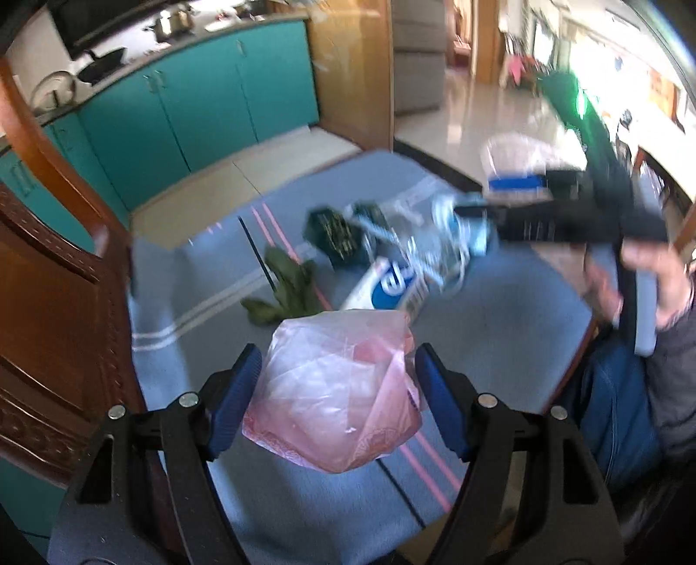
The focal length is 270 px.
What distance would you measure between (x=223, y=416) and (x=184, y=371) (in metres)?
0.189

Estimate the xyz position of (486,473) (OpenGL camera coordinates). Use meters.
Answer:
(0.034, -0.045, -0.042)

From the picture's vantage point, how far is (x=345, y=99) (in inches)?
46.27

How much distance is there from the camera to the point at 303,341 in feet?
0.360

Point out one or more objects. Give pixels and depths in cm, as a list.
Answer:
- pink plastic bag (335, 391): 9.2 cm

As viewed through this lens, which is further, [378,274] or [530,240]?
[378,274]

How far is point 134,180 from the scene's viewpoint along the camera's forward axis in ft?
3.401

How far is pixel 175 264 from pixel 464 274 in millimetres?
333

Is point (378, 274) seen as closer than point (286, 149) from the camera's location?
Yes

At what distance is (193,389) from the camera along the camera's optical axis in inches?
7.98

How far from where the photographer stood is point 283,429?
0.087 metres

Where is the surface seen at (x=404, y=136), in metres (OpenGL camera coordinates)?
(0.395, 0.837, -1.362)

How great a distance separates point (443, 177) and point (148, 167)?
1.473m

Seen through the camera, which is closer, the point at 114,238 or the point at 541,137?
the point at 114,238

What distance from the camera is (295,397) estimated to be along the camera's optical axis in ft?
0.305

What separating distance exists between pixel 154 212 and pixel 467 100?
274.5cm

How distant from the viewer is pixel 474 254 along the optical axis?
252mm

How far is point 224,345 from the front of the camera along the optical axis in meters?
0.229
